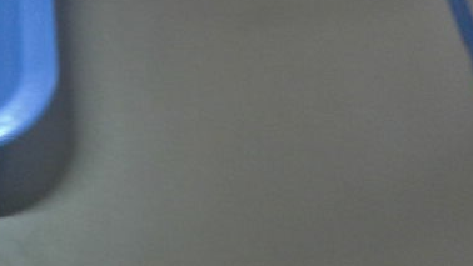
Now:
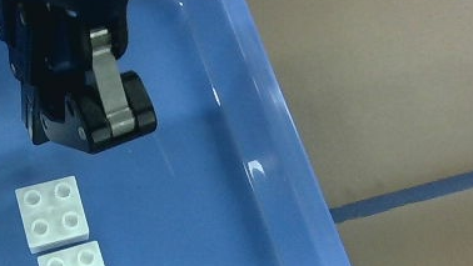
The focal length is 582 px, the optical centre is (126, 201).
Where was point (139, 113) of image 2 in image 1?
moved
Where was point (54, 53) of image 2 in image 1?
moved
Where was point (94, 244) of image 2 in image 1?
out of view
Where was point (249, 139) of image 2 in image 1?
out of view
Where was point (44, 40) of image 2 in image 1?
moved
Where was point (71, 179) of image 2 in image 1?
out of view
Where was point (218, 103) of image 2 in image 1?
out of view
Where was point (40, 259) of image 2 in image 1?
out of view
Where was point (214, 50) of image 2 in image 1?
out of view
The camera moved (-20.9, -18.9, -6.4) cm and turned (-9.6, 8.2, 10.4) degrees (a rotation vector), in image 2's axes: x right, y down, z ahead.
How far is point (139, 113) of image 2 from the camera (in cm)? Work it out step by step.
Match in image 1: it moved, so can't triangulate
Estimated depth ≈ 19.6 cm
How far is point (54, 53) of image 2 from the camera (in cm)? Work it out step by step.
Match in image 1: it moved, so can't triangulate
Estimated depth ≈ 20.1 cm
